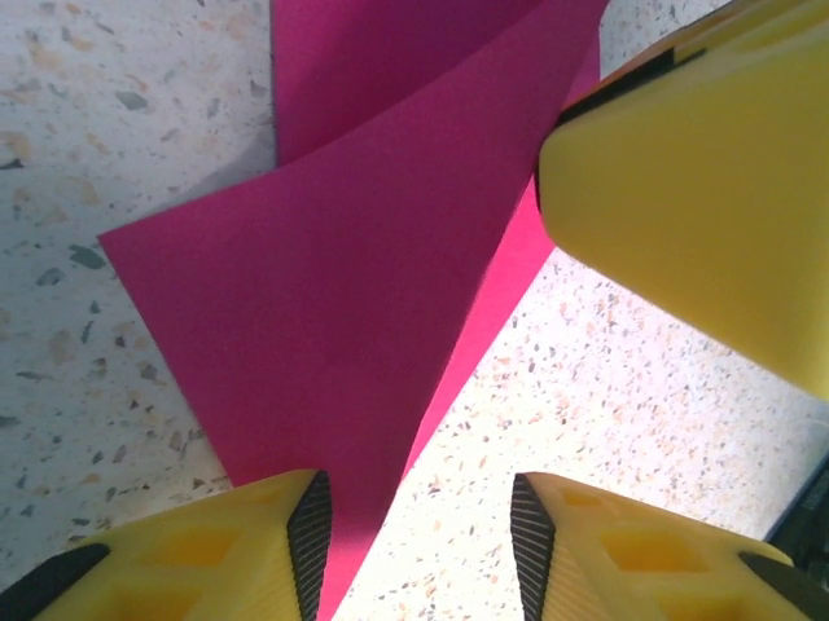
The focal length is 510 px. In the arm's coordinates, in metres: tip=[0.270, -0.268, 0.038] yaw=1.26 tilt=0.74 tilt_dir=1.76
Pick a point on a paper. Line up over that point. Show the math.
Paper: at (303, 294)
Where the gripper would land: (386, 472)
Offset right in the image ≈ -0.014 m
Offset up in the image ≈ 0.037 m
Image right, in the arm's axes = (cos(yaw), sin(yaw)) = (cos(1.26), sin(1.26)) = (0.306, 0.952)
Image up, in the arm's axes = (-sin(yaw), cos(yaw)) = (-0.952, 0.306)
Move = offset right × image right + offset up × image up = -0.014 × (0.306, 0.952) + 0.037 × (-0.952, 0.306) = (-0.040, -0.002) m
Target = tip + move = (0.270, -0.268) + (-0.040, -0.002) = (0.230, -0.270) m
Distance to move = √((-0.040)² + (-0.002)²) = 0.040 m
Lined up already (within 0.02 m)? 0.040 ≥ 0.02, so no
